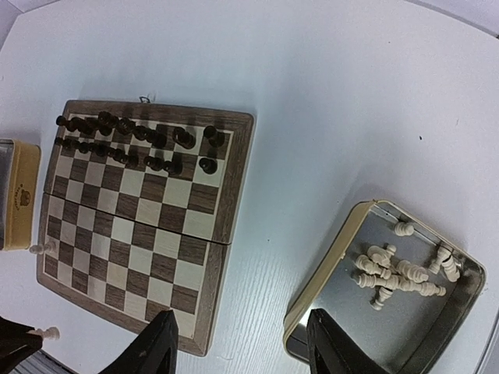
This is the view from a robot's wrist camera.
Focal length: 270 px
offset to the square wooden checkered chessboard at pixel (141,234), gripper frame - Left: 116mm, down: 91mm and forward: 179mm.
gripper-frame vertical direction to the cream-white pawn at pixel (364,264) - Down.
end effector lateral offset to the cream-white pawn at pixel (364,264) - Right: 129mm.
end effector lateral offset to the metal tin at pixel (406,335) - Right: 205mm.
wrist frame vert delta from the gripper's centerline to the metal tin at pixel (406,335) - Down: 193mm.
